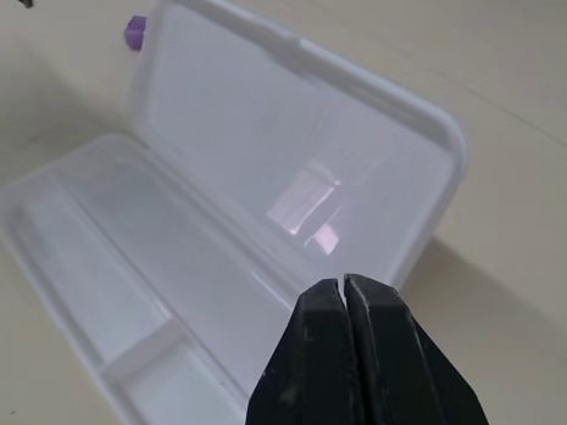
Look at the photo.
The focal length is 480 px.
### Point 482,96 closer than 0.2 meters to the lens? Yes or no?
No.

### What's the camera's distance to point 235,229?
It's 24.9 centimeters away.

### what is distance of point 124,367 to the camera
It's roughly 20.4 centimeters from the lens.

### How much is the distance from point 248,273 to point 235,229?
About 2.8 centimeters, straight-line.

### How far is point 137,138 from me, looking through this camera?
31.0 centimeters, roughly.

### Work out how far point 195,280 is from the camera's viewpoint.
Maybe 23.2 centimeters.

